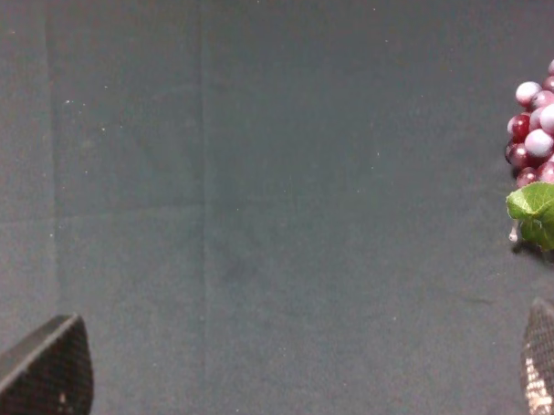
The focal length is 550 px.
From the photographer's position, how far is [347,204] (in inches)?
16.02

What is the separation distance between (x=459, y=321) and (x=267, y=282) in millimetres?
127

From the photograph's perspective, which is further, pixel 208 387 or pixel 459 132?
pixel 459 132

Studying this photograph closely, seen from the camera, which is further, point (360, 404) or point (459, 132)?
point (459, 132)

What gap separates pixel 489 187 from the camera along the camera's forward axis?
0.42 m

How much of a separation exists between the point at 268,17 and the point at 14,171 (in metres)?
0.26

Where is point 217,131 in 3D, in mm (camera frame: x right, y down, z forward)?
(-47, -60, 439)

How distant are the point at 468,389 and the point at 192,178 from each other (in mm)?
236

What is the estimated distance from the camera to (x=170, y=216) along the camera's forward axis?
1.309 ft

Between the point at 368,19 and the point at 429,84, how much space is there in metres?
0.09

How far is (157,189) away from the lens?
1.348ft

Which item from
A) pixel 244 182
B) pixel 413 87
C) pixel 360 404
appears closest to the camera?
pixel 360 404

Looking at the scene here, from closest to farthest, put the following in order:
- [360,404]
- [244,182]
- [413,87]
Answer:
[360,404] → [244,182] → [413,87]

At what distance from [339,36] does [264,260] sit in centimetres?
23.0

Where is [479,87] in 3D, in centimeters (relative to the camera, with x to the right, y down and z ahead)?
(17.0, -10.1, 46.8)

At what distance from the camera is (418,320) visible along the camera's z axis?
36.2 cm

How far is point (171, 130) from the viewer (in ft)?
1.44

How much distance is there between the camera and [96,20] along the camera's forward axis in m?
0.50

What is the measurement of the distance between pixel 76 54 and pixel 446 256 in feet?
1.14

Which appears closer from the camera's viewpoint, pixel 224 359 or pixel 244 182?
pixel 224 359

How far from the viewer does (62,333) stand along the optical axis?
99mm

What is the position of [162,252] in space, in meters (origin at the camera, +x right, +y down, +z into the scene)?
(-0.079, 0.031, 0.384)

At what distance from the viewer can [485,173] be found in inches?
16.65
